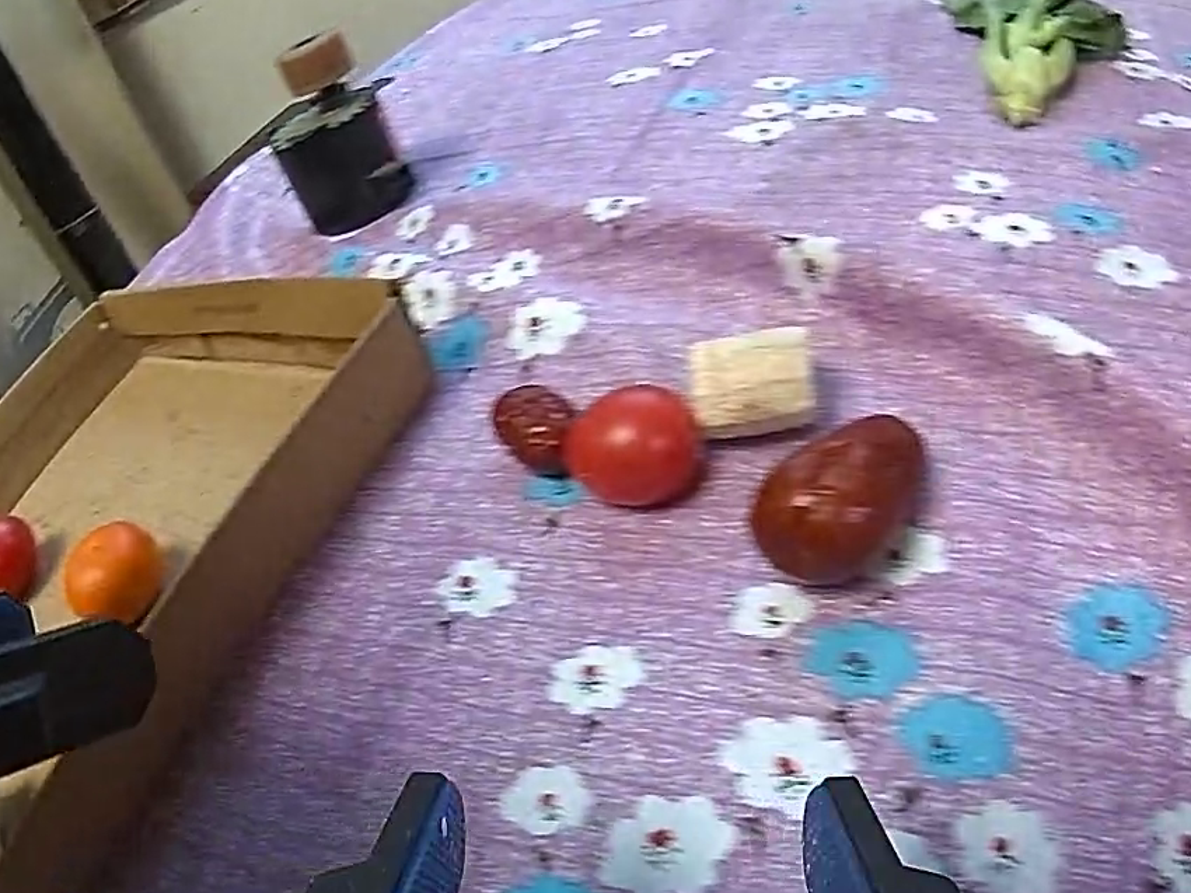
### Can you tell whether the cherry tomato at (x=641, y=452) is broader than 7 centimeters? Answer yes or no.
No

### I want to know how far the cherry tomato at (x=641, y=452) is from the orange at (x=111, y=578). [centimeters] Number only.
16.0

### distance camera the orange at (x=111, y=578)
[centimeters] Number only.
22.3

